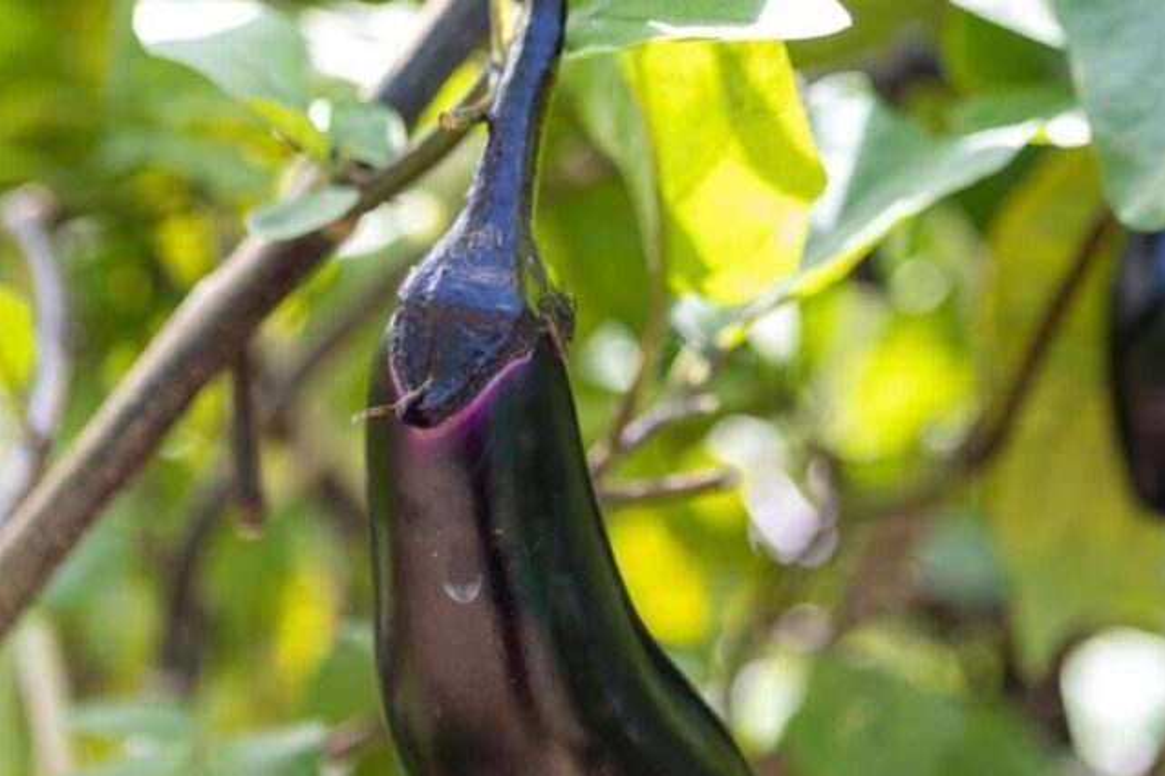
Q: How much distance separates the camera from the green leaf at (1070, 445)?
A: It's about 101.6 centimeters away.
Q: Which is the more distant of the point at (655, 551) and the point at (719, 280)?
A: The farther one is the point at (655, 551).
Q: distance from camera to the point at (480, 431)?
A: I'd estimate 64.7 centimeters.
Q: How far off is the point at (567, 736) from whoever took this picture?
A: 66.3 centimeters or so.
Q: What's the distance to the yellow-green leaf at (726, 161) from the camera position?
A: Close to 74.6 centimeters.
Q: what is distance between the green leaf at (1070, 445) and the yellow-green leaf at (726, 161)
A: That's roughly 29.9 centimeters.
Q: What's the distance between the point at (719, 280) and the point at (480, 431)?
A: My estimate is 13.7 centimeters.
